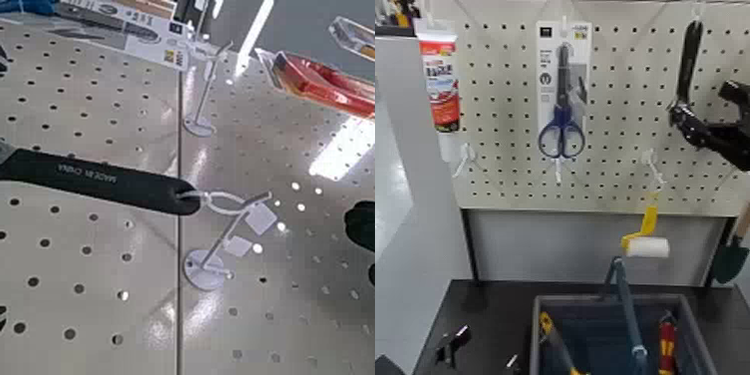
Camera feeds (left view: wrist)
### what's the real distance point (28, 211) to the wrench at (70, 168)
Give it in cm. Round it.
approx. 10 cm

### Taking 30 cm as the threshold, is point (166, 311) beyond it from the camera? Yes or no?
no

### From point (325, 271), how far is point (307, 235)? Give it in cm. Round it.
approx. 4 cm

### Which one is deeper in the image, point (28, 211) or the wrench at (70, 168)?
point (28, 211)

### Guess how far point (108, 231) is from the lens. Give it in cm. Round it.
approx. 25 cm

